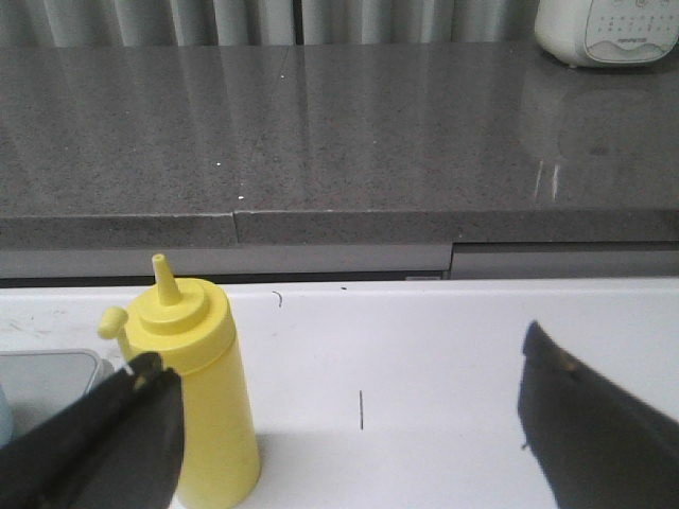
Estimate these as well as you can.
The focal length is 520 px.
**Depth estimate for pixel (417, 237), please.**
approximately 52.8 cm

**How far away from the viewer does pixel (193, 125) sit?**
approximately 69.8 cm

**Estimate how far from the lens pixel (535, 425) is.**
approximately 10.8 cm

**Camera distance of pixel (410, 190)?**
approximately 54.5 cm

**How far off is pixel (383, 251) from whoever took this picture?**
approximately 55.8 cm

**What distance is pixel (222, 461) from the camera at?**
approximately 33.7 cm

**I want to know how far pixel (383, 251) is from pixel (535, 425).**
approximately 45.1 cm

